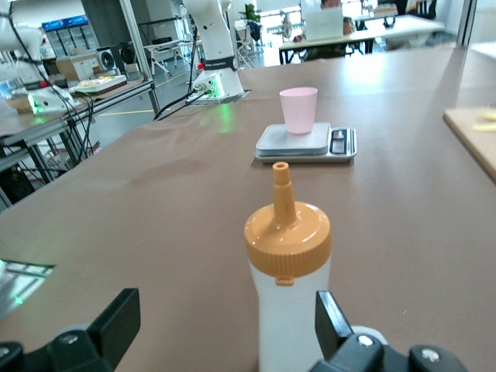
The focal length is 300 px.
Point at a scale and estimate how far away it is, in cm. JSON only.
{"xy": [326, 145], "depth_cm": 57.7}
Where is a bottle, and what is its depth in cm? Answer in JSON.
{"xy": [287, 232], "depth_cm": 17.0}
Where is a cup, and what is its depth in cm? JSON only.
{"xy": [298, 101], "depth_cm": 58.9}
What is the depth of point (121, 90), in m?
1.77
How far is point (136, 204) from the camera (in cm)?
54.9
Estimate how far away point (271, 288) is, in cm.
17.4
